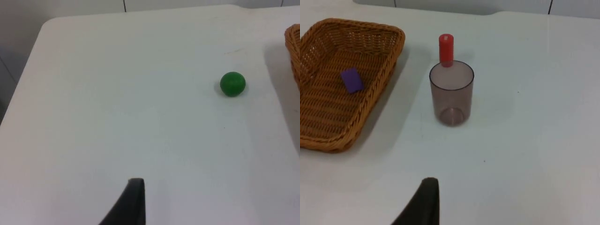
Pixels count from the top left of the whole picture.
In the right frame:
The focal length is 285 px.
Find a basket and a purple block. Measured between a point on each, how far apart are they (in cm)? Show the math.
Basket: at (379, 89), depth ~ 48.4 cm
Purple block: at (351, 79), depth ~ 52.3 cm
Gap in the image plane ~ 6.4 cm
Depth gap = 52.3 - 48.4 = 3.9 cm
Distance = sqrt(gap in the image plane**2 + depth gap**2) = sqrt(6.4**2 + 3.9**2) = 7.5 cm
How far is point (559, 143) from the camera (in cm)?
46.5
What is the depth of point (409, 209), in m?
0.090
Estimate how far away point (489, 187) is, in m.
0.417
